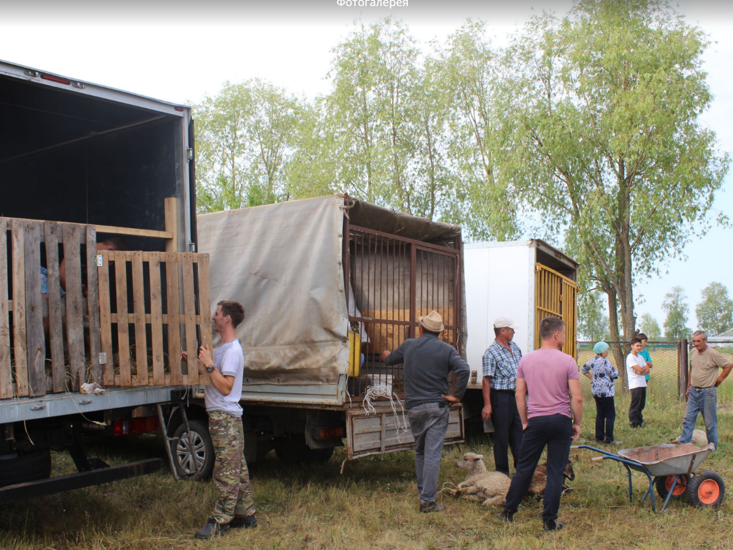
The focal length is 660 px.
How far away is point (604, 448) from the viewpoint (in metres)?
8.79

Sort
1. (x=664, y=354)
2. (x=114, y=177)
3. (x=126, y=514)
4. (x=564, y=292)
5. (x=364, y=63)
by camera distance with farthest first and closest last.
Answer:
(x=364, y=63) → (x=664, y=354) → (x=564, y=292) → (x=114, y=177) → (x=126, y=514)

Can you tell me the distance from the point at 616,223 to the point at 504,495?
38.2 feet

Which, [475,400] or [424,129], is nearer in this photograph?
[475,400]

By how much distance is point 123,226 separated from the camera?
6.20 meters

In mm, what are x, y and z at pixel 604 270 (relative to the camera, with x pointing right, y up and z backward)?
(5917, 107, -16232)

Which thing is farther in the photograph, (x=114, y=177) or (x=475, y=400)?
(x=475, y=400)

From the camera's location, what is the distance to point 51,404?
417cm

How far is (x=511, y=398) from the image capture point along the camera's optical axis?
630 cm

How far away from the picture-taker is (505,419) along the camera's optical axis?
6.29 m

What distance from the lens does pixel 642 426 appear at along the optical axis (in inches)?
423

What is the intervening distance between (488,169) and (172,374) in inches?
613

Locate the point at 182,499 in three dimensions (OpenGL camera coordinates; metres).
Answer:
(-1.59, -1.94, -5.68)

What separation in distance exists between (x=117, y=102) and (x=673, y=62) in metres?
13.6

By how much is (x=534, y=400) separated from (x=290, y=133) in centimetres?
2492

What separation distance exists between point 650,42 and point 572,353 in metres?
8.29

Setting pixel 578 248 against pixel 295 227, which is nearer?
pixel 295 227

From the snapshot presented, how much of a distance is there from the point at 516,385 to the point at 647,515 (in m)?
1.49

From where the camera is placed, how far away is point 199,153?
91.0 ft

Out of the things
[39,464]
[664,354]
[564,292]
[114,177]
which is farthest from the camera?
[664,354]

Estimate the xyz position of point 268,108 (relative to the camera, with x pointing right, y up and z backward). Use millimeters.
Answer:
(-4283, 7304, -28775)

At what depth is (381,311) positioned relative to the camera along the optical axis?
22.0 ft

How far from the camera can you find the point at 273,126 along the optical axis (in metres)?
28.6
